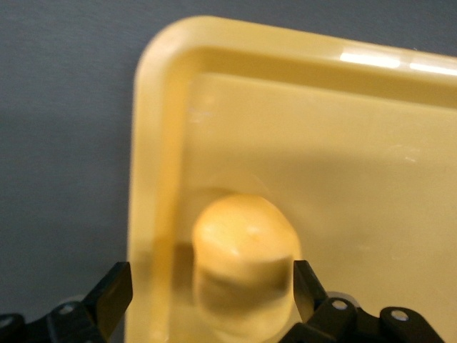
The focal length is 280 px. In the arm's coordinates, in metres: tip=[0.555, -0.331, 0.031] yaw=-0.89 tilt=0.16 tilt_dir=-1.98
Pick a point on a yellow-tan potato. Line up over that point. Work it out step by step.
Yellow-tan potato: at (243, 268)
Where the gripper would land: (213, 279)
Gap right in the picture ≈ 0.016 m
Gap up in the picture ≈ 0.015 m
Picture right, in the arm's axes = (cos(yaw), sin(yaw)) = (cos(-0.89), sin(-0.89)) = (0.629, -0.777)
Picture up, in the arm's axes = (-sin(yaw), cos(yaw)) = (0.777, 0.629)
Move = gap right × picture right + gap up × picture up = 0.016 × (0.629, -0.777) + 0.015 × (0.777, 0.629) = (0.022, -0.003) m
Target = tip + move = (0.555, -0.331) + (0.022, -0.003) = (0.577, -0.334) m
Length of the move = √(0.022² + (-0.003)²) = 0.022 m
Already lined up (within 0.02 m)? 0.022 ≥ 0.02, so no
